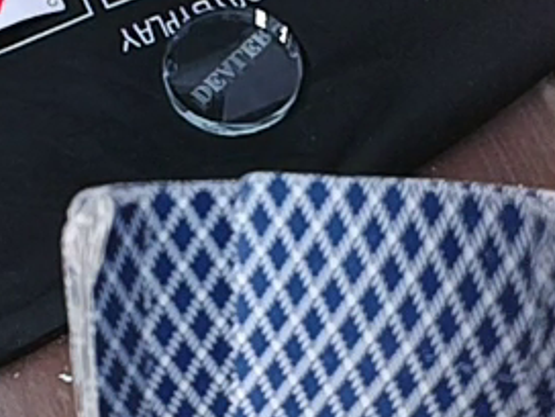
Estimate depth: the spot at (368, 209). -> The spot at (368, 209) has a depth from the camera of 5.8 centimetres.
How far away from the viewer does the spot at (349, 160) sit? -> From the viewpoint of this photo, the spot at (349, 160) is 28.3 centimetres away.
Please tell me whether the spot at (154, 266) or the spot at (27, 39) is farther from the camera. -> Looking at the spot at (154, 266) and the spot at (27, 39), the one further back is the spot at (27, 39).
